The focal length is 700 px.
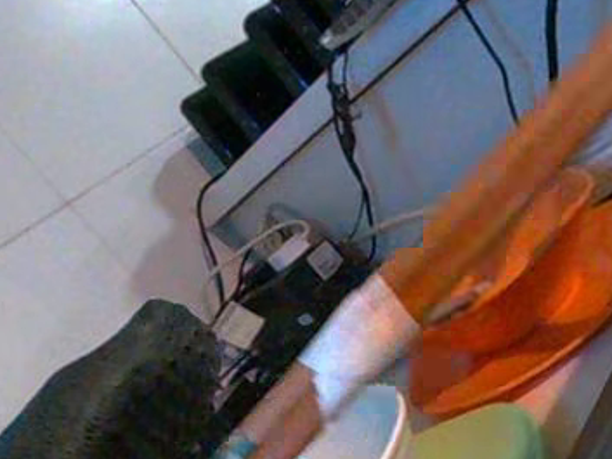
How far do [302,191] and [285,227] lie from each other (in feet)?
0.198

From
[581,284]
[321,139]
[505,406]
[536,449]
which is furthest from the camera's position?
[321,139]

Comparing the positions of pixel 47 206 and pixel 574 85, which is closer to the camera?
pixel 574 85

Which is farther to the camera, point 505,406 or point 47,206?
point 47,206

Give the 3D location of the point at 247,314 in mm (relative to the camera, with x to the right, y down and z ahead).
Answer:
(-64, 94, 772)

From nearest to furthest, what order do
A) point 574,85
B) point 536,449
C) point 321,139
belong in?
point 574,85, point 536,449, point 321,139

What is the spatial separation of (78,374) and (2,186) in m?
0.841

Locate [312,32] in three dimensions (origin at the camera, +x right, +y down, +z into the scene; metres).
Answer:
(0.009, -0.198, 0.729)

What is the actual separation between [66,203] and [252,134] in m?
0.239

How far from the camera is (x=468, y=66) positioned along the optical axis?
552 millimetres

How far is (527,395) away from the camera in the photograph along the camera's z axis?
1.223ft

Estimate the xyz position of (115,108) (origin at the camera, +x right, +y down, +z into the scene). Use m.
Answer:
(-0.243, -0.154, 0.954)

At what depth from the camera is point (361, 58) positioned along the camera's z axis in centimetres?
61.4

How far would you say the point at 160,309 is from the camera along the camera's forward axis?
93 mm

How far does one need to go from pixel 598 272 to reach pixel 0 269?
2.155 feet

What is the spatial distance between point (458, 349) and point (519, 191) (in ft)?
1.073

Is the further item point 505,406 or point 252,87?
point 252,87

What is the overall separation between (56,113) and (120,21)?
0.566 feet

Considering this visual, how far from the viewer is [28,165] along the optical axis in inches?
34.50

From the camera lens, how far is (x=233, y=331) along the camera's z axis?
2.516ft

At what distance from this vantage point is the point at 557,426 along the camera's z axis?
325mm

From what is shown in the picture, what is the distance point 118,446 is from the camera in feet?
0.238

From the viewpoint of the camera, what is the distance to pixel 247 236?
0.939 meters
